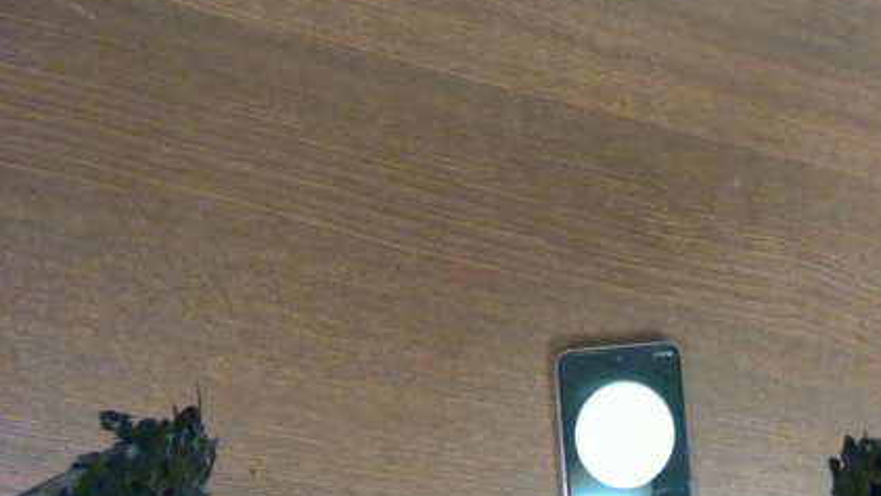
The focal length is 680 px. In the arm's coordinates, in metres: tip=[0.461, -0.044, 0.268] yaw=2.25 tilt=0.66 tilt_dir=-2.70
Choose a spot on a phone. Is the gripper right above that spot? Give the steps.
Phone: pixel (620, 381)
Spot straight below the gripper: (438, 382)
Gap right in the image ≈ 0.099 m
Gap up in the image ≈ 0.002 m
Image right, in the arm's axes = (cos(yaw), sin(yaw)) = (cos(2.25), sin(2.25)) = (-0.628, 0.778)
Image up, in the arm's axes = (-sin(yaw), cos(yaw)) = (-0.778, -0.628)
Move = gap right × image right + gap up × image up = 0.099 × (-0.628, 0.778) + 0.002 × (-0.778, -0.628) = (-0.064, 0.076) m
New position = tip + move = (0.461, -0.044) + (-0.064, 0.076) = (0.397, 0.032) m
Distance to move = √((-0.064)² + 0.076²) = 0.099 m
Lined up (within 0.02 m)? 0.099 ≥ 0.02, so no
